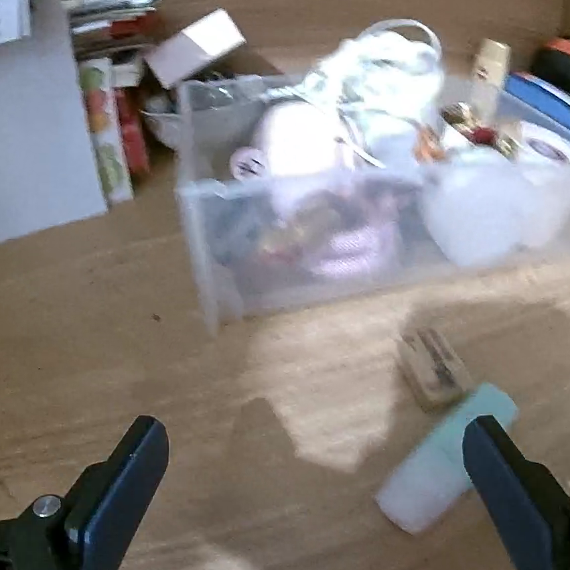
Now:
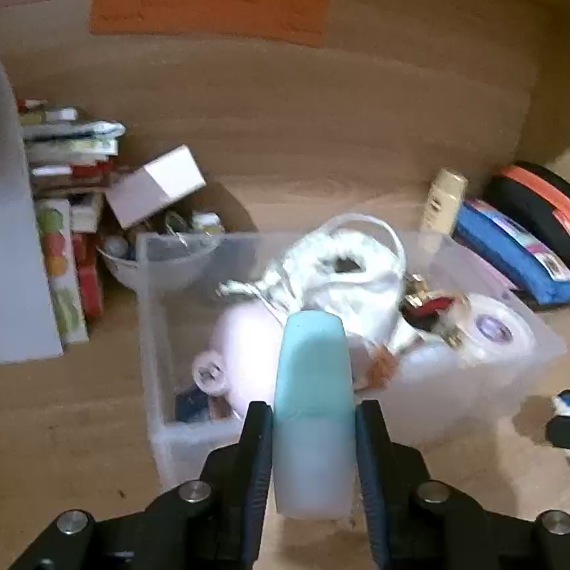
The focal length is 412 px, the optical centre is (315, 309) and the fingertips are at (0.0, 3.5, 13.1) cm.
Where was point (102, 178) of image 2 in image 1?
[142, 36]
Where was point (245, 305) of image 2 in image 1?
[285, 104]
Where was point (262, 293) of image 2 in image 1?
[302, 93]
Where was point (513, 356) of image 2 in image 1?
out of view
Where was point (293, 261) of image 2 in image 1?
[332, 63]
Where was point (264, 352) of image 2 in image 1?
[305, 140]
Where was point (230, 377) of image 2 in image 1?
[270, 168]
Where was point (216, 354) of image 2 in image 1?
[256, 150]
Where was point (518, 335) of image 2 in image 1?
out of view
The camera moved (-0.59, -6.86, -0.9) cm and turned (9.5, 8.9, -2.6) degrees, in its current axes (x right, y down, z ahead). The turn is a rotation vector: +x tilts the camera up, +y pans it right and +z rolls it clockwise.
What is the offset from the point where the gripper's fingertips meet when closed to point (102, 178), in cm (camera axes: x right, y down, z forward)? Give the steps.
In image 1: (142, 36)
Lens distortion: too large to triangulate
Estimated depth: about 23.5 cm
Right of the camera: about -14.0 cm
Down from the camera: about -8.6 cm
Offset = (right, down, depth) - fingertips = (-14.0, -8.6, 23.5) - (0.0, 3.5, 13.1) = (-14.0, -12.1, 10.4) cm
Between the fingers? no
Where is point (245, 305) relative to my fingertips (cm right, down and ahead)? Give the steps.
In image 1: (285, 104)
Lens distortion: too large to triangulate
Estimated depth: about 20.4 cm
Right of the camera = (x - centre x) * depth / focal length = (245 - 315) * 20.4 / 412 = -3.5 cm
Down from the camera = (y - centre y) * depth / focal length = (305 - 309) * 20.4 / 412 = -0.2 cm
Offset = (right, down, depth) - fingertips = (-3.5, -0.2, 20.4) - (0.0, 3.5, 13.1) = (-3.5, -3.7, 7.3) cm
Between the fingers? no
